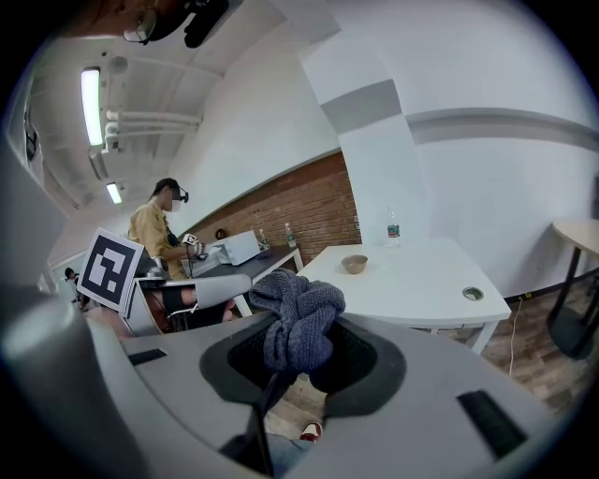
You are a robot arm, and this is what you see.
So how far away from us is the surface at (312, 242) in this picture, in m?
Looks like 1.266 metres.
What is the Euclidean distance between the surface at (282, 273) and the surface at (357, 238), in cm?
Around 103.7 centimetres, point to point.
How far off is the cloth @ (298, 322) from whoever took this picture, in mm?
About 85 millimetres.
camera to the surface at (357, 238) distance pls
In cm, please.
I'd estimate 104.7 centimetres.
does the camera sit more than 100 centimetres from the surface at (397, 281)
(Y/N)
N.
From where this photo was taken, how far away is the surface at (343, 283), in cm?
Approximately 52.5 centimetres.
